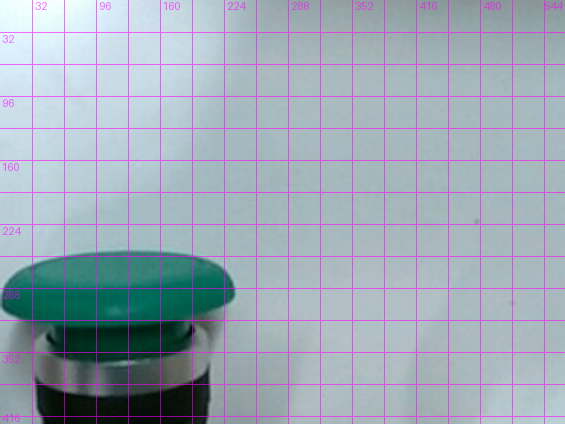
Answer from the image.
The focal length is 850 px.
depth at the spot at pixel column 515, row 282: 7.0 inches.
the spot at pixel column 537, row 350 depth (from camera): 7.1 inches.
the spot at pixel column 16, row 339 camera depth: 6.2 inches.
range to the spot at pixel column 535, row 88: 6.9 inches.
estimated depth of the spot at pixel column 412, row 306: 6.9 inches.
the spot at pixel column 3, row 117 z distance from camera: 6.1 inches.
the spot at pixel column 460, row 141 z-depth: 6.9 inches.
